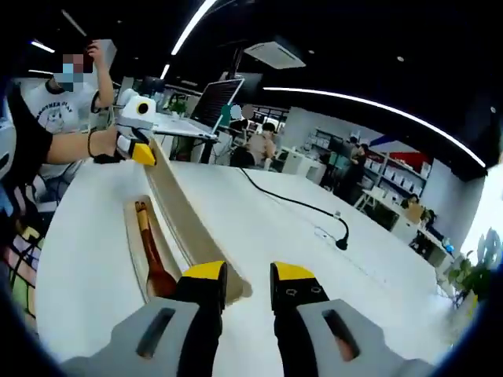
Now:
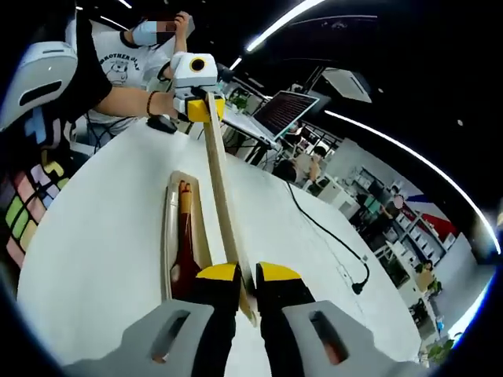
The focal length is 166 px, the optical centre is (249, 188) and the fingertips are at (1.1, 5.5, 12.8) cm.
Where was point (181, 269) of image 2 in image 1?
[154, 279]
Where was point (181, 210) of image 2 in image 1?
[141, 228]
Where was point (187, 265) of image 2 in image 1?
[159, 275]
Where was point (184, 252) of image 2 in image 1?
[154, 264]
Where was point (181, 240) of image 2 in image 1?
[148, 254]
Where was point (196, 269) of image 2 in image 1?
[169, 276]
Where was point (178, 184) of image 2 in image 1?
[134, 206]
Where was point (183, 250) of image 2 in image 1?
[152, 263]
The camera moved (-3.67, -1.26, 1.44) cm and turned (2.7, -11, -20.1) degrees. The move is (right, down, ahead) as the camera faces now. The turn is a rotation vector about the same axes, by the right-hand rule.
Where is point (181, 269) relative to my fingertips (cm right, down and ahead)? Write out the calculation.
In image 1: (154, 279)
Lens distortion: large, but it mostly cancels out here
Without the rotation = (154, 279) rotated by (-2.7, 11, 20.1) degrees = (167, 249)
Shift in y = 249 - 269 = -20 px
Pixels from centre = 249 - 188 = 61 px
Depth = (focal length * move down - pixels from centre * move ahead) / shift = (166 * (-1.26) - 61 * 1.44) / (-20) = (-209.16 - 87.84) / (-20) = -297 / (-20) = 14.8 cm
Right of the camera: about -7.0 cm
Down from the camera: about 8.4 cm
Offset = (right, down, depth) - fingertips = (-7.0, 8.4, 14.8) - (1.1, 5.5, 12.8) = (-8.1, 2.9, 2.0) cm
Between the fingers? no
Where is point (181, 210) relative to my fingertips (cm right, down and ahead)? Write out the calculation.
In image 1: (141, 228)
Lens distortion: too large to triangulate
Depth: about 21.5 cm
Right of the camera: about -9.4 cm
Down from the camera: about 3.1 cm
Offset = (right, down, depth) - fingertips = (-9.4, 3.1, 21.5) - (1.1, 5.5, 12.8) = (-10.5, -2.4, 8.7) cm
Between the fingers? no
